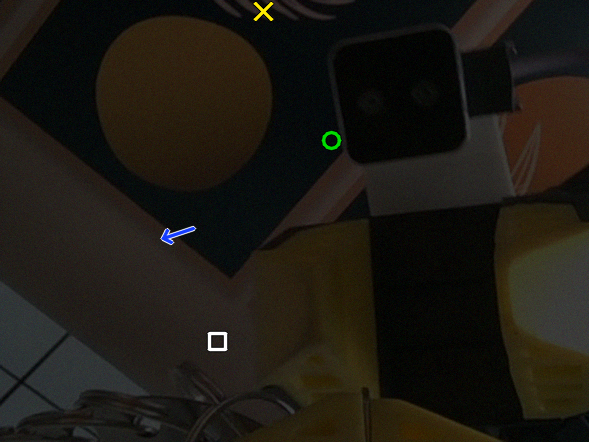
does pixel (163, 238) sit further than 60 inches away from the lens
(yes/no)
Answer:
No.
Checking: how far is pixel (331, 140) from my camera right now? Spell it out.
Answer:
Twenty-six inches.
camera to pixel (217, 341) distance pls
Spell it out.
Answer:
Twenty-eight inches.
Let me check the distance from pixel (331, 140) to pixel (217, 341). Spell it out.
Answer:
Ten inches.
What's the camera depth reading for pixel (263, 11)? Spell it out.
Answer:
Twenty-four inches.
